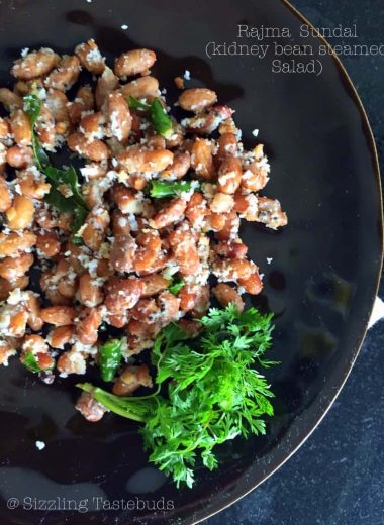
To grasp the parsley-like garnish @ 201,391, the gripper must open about 8 centimetres.
